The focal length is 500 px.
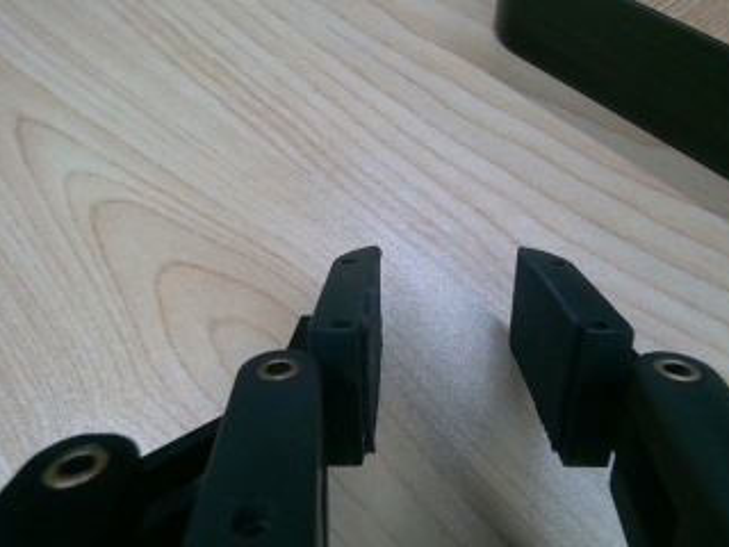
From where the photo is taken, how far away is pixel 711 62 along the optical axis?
110 millimetres

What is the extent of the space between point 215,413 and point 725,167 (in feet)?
0.460

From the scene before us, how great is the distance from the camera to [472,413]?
0.101m

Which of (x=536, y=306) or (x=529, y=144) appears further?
(x=529, y=144)

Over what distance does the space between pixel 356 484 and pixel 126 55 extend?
15.4 cm

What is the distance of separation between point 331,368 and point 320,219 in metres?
0.065

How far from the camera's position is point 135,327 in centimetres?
11.7

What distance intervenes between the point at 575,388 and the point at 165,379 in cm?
8.4

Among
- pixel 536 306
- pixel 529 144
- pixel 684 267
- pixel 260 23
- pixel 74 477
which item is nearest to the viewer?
pixel 74 477

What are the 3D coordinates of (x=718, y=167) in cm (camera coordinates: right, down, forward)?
(9.5, -2.9, 12.5)

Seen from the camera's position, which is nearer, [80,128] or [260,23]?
[80,128]

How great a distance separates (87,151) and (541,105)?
0.433 feet

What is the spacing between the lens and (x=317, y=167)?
5.41 inches

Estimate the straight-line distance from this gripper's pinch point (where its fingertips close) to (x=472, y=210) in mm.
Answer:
29

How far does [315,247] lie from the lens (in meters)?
0.124

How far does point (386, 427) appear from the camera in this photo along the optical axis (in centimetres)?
10.1

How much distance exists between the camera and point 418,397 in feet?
0.340

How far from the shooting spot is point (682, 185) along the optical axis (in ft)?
0.412

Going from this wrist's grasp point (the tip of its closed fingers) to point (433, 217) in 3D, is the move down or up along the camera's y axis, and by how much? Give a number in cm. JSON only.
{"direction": "up", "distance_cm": 2.1}

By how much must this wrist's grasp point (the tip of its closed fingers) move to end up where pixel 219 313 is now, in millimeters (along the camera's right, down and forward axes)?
(-52, 3, 6)

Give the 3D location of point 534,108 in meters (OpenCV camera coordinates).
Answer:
(0.051, -0.049, 0.144)

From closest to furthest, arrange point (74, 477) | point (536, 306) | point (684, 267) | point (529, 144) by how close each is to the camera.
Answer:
point (74, 477)
point (536, 306)
point (684, 267)
point (529, 144)

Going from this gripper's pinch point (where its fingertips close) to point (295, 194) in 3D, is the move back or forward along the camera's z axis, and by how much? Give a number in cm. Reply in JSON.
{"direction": "forward", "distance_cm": 2.2}

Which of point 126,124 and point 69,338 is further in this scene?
point 126,124

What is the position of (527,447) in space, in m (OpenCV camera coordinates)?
(0.033, 0.035, 0.096)

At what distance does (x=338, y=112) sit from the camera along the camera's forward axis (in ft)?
0.485
